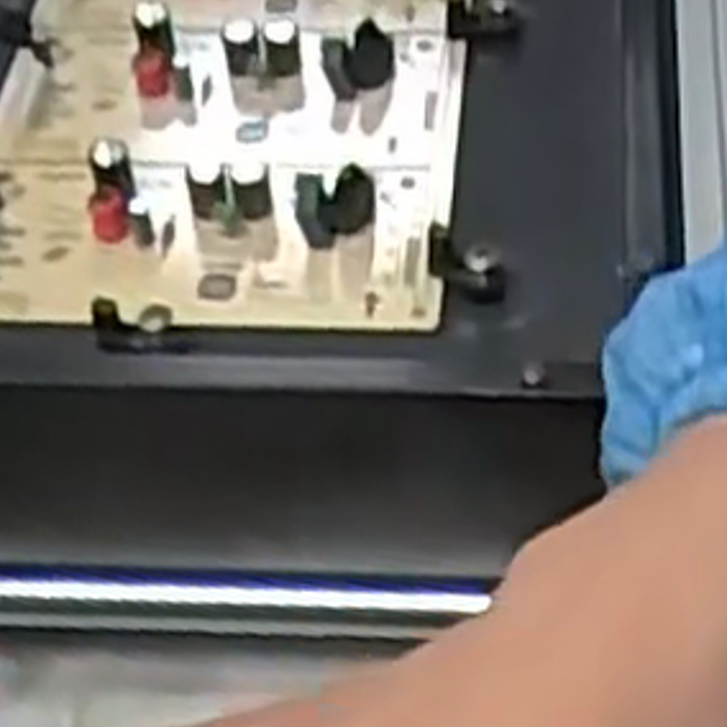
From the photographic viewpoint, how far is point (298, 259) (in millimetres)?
432

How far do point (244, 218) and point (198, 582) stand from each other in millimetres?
93

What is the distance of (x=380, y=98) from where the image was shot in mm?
472

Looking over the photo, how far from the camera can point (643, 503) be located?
0.936 ft

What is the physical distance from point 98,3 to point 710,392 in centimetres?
25.7

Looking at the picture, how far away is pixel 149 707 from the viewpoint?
0.479m

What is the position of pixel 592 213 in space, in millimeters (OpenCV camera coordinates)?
(57, -37, 449)

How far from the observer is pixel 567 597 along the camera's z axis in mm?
268

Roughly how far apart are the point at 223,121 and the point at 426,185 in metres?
0.061

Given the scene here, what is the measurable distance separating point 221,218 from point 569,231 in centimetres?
8.6

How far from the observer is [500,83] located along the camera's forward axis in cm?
48.6

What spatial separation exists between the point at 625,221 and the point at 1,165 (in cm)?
15.9

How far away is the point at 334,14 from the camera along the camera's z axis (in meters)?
0.503

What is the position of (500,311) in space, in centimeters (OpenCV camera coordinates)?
(3.2, -1.2, 42.0)

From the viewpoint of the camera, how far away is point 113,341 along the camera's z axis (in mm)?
416

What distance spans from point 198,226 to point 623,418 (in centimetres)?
14.2

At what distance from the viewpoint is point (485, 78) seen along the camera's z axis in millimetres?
486

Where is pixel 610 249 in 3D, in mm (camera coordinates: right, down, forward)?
(60, -28, 435)
